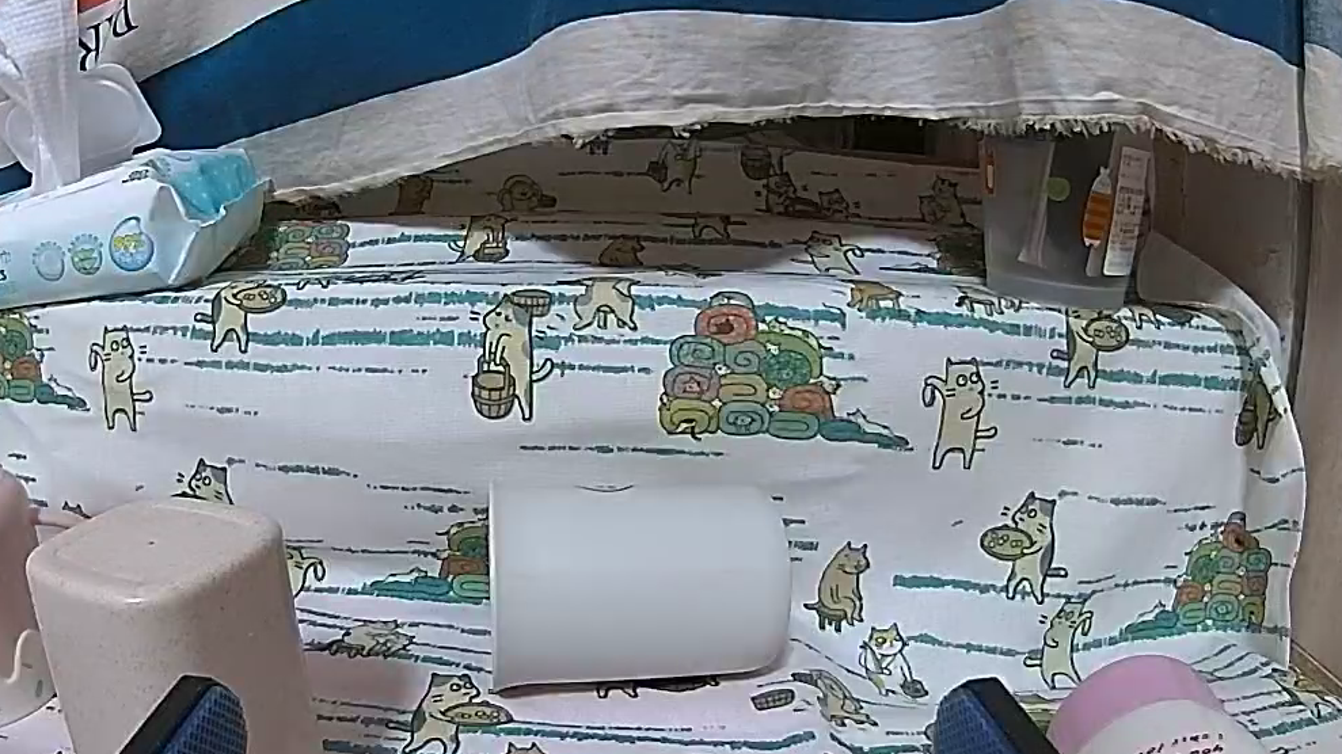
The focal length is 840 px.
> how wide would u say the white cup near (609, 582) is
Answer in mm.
73
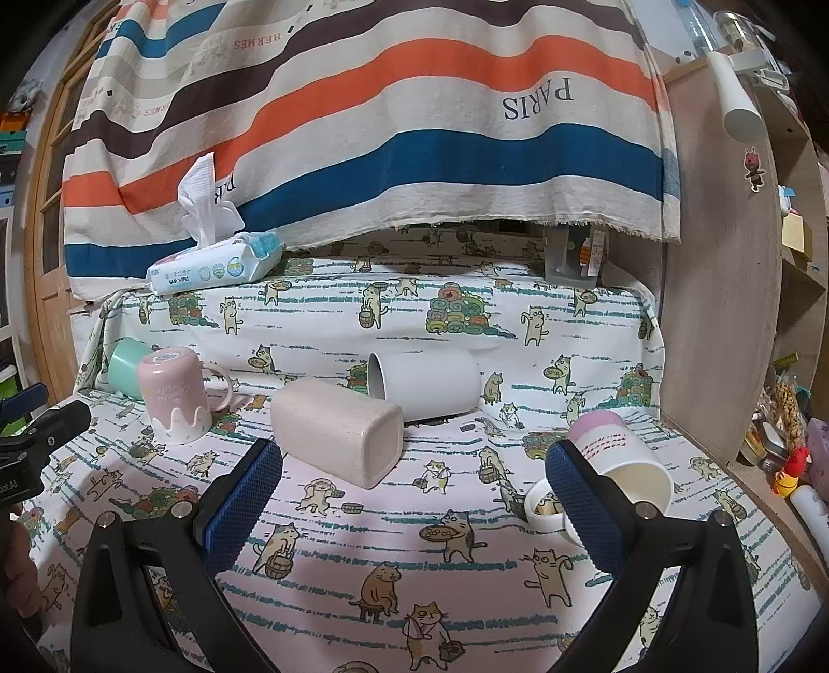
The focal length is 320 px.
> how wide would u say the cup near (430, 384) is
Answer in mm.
71
